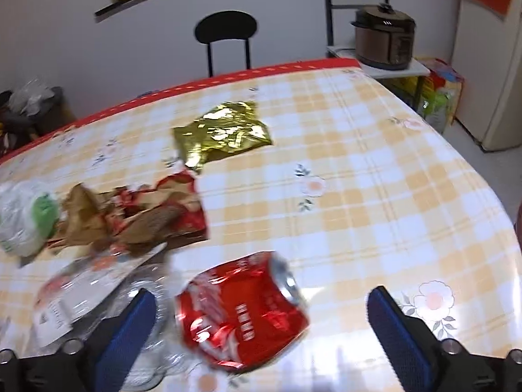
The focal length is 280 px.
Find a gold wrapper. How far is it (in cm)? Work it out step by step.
Position in the image: (229, 130)
Edge pixels: (179, 150), (257, 119)
Size in the image = √((257 − 179)² + (150 − 119)²) = 84 px
Physical size ≈ 11.9 cm
Depth = focal length × physical size ÷ size in the image = 280 × 11.9 ÷ 84 = 39.7 cm
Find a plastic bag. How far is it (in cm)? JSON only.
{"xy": [26, 209], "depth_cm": 28.3}
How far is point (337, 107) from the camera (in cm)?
39.0
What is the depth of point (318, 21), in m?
1.11
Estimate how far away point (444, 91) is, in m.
1.13
